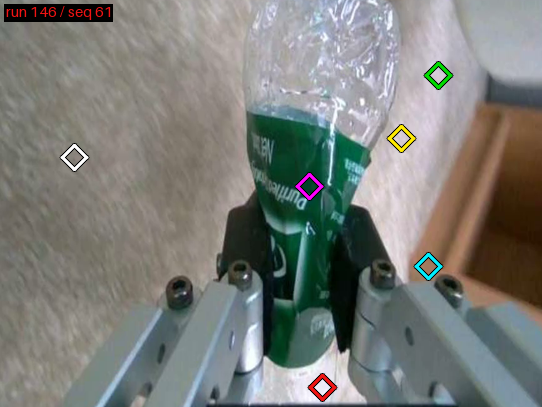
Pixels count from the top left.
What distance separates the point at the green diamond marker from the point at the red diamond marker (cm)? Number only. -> 42.3
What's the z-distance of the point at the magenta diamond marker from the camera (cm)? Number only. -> 9.5
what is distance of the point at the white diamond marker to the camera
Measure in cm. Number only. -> 13.4
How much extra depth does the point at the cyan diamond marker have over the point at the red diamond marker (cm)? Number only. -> 17.8
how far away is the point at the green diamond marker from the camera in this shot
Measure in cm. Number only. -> 52.0
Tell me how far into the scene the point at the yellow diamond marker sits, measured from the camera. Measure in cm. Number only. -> 43.7
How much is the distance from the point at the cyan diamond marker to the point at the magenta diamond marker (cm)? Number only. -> 56.2
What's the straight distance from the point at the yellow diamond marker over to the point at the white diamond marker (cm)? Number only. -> 41.1
